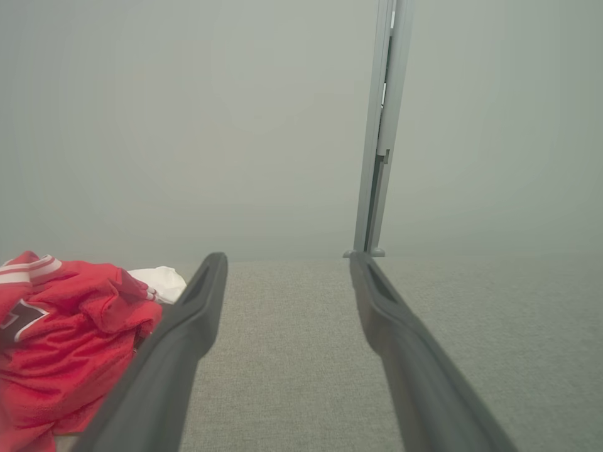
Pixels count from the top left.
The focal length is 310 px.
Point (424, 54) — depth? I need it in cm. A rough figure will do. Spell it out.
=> Sixty-seven centimetres
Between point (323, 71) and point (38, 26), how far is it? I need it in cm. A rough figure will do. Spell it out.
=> Fifty-seven centimetres
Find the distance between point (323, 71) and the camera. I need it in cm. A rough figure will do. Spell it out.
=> Sixty-six centimetres
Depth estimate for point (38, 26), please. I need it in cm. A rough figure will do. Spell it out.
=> Fifty-seven centimetres
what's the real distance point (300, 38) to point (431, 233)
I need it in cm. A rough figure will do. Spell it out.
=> Fifty-six centimetres
